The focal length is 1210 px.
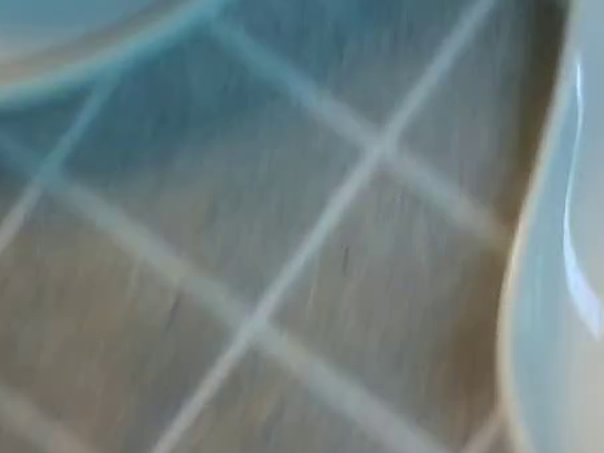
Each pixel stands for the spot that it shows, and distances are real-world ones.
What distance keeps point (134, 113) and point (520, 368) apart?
0.084 meters

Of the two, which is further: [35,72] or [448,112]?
[448,112]

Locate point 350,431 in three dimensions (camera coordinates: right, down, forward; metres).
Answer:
(0.009, 0.039, 0.234)

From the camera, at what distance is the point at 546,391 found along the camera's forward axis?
0.747 feet

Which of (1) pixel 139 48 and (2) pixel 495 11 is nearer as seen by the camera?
(1) pixel 139 48

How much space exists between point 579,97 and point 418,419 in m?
0.066

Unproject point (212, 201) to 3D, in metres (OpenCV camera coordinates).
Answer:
(-0.017, -0.005, 0.227)

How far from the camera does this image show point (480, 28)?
23.1cm

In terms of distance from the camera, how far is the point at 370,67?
9.03 inches

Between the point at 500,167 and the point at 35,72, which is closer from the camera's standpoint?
the point at 35,72

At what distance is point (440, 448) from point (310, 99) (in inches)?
2.81

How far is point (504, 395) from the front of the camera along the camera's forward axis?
0.228 metres

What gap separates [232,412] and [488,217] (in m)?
0.060

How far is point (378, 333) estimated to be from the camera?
0.766ft

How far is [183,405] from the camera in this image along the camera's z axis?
0.753 ft

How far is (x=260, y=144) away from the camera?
228 millimetres

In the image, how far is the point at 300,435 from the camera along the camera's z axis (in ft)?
0.765

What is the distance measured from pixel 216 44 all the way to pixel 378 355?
0.066m

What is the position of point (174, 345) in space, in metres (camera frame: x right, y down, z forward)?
(-0.024, 0.023, 0.228)

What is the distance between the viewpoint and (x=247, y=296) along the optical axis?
23.0cm

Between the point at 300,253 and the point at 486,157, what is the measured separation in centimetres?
3.8
